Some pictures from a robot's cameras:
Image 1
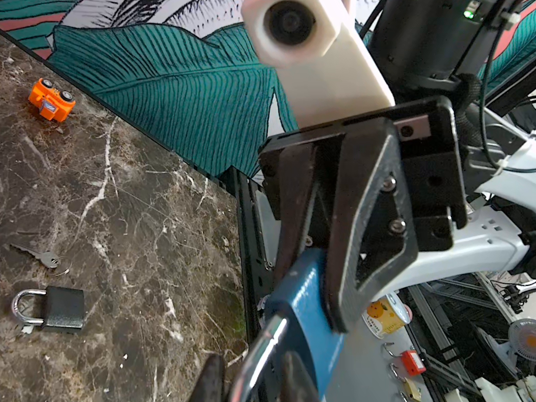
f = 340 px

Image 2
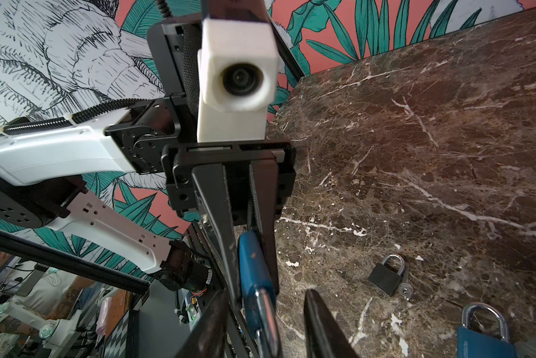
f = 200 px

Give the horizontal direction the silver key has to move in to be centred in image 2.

left

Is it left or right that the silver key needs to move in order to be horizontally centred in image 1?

right

